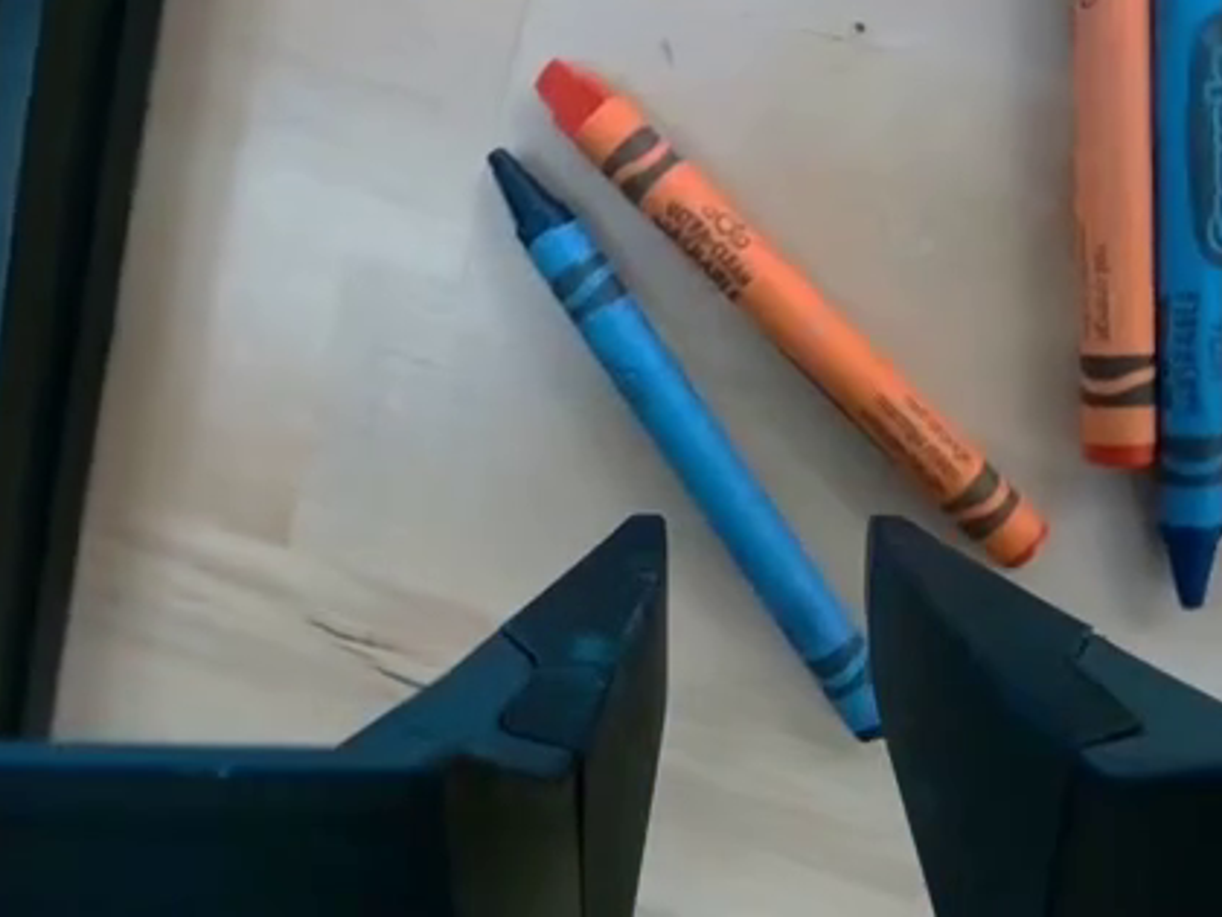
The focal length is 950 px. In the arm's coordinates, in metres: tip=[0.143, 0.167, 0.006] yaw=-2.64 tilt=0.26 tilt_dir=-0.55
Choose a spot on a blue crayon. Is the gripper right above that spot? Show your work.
Blue crayon: at (685, 441)
Going straight down, the gripper lands at: (781, 536)
Gap right in the picture: about -0.013 m
Gap up in the picture: about 0.013 m
Picture right, in the arm's axes = (cos(yaw), sin(yaw)) = (cos(-2.64), sin(-2.64)) = (-0.877, -0.481)
Picture up, in the arm's axes = (-sin(yaw), cos(yaw)) = (0.481, -0.877)
Move = gap right * picture right + gap up * picture up = -0.013 * (-0.877, -0.481) + 0.013 * (0.481, -0.877) = (0.018, -0.005) m
Target = tip + move = (0.143, 0.167) + (0.018, -0.005) = (0.161, 0.162) m
Distance to move = sqrt(0.018^2 + (-0.005)^2) = 0.019 m
Lined up (within 0.02 m)? 0.019 < 0.02, so yes
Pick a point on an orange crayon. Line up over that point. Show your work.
Orange crayon: at (789, 315)
Going straight down, the gripper lands at: (781, 536)
Gap right in the picture: about 0.001 m
Gap up in the picture: about 0.028 m
Picture right, in the arm's axes = (cos(yaw), sin(yaw)) = (cos(-2.64), sin(-2.64)) = (-0.877, -0.481)
Picture up, in the arm's axes = (-sin(yaw), cos(yaw)) = (0.481, -0.877)
Move = gap right * picture right + gap up * picture up = 0.001 * (-0.877, -0.481) + 0.028 * (0.481, -0.877) = (0.013, -0.025) m
Target = tip + move = (0.143, 0.167) + (0.013, -0.025) = (0.156, 0.142) m
Distance to move = sqrt(0.013^2 + (-0.025)^2) = 0.028 m
Lined up to begin with (within 0.02 m)? 0.028 >= 0.02, so no
